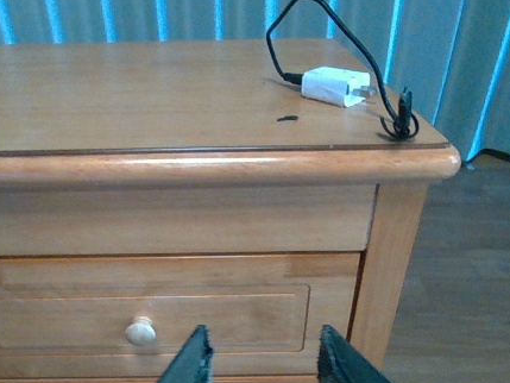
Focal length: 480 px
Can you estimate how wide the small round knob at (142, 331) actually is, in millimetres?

About 25 millimetres across.

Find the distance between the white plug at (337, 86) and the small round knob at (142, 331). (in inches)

Best guess: 10.4 inches.

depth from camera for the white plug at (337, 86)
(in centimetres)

Roughly 39.9 centimetres from the viewpoint.

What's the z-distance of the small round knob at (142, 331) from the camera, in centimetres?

It's about 40.2 centimetres away.

